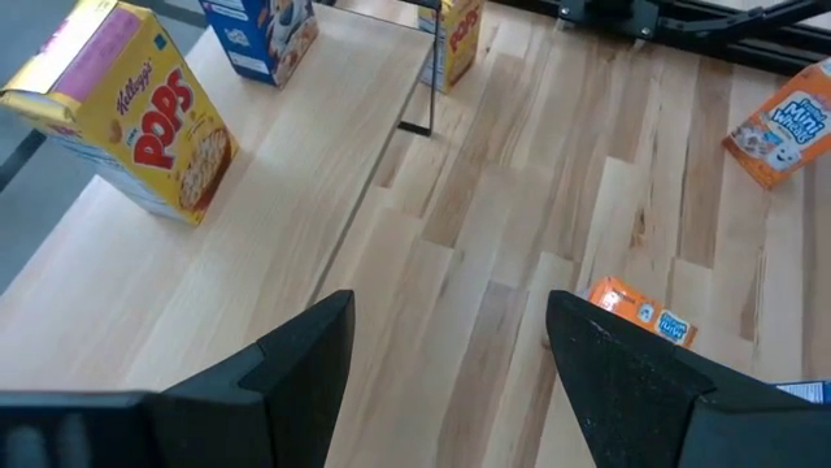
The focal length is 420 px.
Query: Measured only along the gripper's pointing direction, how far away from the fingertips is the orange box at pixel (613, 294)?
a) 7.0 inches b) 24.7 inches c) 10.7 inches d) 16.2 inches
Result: a
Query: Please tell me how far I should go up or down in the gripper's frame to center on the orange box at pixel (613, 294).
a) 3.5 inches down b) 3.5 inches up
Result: a
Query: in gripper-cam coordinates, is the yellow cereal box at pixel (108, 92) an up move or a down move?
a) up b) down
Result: a
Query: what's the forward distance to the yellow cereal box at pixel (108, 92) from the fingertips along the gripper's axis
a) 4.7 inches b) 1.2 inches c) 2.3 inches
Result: a
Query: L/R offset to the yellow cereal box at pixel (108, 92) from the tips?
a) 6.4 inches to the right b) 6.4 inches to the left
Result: b
